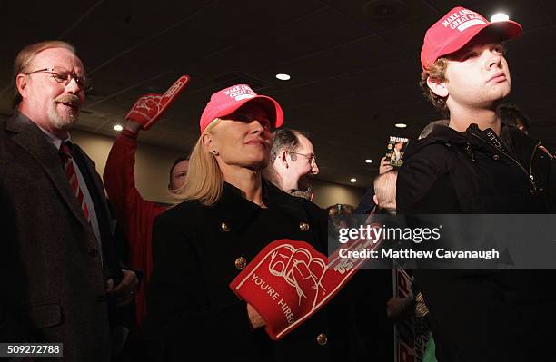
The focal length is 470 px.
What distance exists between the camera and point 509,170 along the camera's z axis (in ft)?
3.83

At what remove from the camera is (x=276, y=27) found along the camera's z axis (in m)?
4.76

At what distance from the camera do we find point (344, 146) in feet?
33.3

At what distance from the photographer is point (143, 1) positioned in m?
4.33

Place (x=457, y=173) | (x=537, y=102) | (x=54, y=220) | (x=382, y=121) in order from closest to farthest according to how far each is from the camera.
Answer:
(x=457, y=173) < (x=54, y=220) < (x=537, y=102) < (x=382, y=121)

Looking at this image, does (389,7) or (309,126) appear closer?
(389,7)

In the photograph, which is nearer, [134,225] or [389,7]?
[134,225]

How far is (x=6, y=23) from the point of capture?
190 inches

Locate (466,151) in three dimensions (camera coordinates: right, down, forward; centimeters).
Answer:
(48, -8, 120)

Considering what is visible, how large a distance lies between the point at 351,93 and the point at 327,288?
19.0 feet

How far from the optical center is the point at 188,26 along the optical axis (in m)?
4.80

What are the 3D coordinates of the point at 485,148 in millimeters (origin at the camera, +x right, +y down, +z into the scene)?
(522, -82, 1192)

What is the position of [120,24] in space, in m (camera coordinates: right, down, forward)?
(-1.60, -1.59, 4.82)

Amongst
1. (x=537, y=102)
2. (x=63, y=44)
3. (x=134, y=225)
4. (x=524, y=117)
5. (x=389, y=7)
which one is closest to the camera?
(x=63, y=44)

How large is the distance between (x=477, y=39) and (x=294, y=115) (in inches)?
259

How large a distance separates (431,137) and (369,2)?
3370 mm

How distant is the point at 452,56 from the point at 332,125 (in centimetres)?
721

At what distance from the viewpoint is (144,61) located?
5.72m

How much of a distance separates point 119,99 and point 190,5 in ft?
11.0

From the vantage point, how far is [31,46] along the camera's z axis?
68.6 inches

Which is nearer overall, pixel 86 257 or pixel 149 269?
pixel 86 257

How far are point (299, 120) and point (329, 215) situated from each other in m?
6.58

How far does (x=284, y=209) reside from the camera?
1508mm
